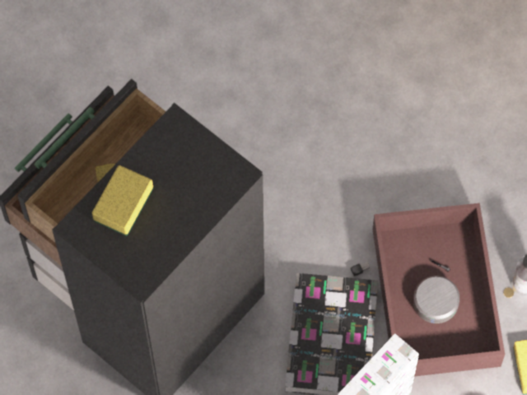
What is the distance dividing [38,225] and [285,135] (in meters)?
0.735

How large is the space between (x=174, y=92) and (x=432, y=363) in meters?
0.757

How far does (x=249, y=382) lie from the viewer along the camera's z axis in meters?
3.844

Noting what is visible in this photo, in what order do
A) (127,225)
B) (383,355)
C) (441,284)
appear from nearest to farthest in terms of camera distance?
(127,225)
(383,355)
(441,284)

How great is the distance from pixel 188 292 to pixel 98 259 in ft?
0.697

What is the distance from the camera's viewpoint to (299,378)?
12.507 feet

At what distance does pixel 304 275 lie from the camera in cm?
388.9

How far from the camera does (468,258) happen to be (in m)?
3.931

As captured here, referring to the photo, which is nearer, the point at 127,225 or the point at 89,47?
the point at 127,225

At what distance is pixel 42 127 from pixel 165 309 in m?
0.750

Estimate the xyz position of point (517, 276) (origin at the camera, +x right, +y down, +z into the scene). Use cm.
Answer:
(46.9, 14.5, 384.1)

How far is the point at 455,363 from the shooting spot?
12.467ft

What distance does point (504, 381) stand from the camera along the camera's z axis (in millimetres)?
3842

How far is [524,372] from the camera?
12.519 ft

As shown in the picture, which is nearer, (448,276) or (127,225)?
(127,225)

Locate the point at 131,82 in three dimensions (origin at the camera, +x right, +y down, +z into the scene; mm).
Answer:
(-220, -191, 3454)

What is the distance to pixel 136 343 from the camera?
139.83 inches
